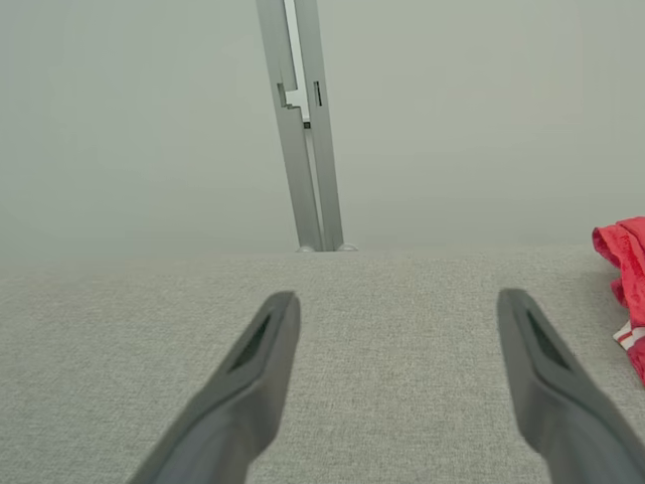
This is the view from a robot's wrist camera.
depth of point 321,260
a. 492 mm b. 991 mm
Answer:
a. 492 mm
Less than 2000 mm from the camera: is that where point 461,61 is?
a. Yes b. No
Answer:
a. Yes
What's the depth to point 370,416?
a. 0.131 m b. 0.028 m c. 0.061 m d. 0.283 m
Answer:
d. 0.283 m
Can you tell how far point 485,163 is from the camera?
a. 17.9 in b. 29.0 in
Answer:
b. 29.0 in
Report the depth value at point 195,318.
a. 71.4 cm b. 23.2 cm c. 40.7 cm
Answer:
c. 40.7 cm
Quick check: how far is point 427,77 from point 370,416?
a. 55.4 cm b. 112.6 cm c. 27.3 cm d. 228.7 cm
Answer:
a. 55.4 cm
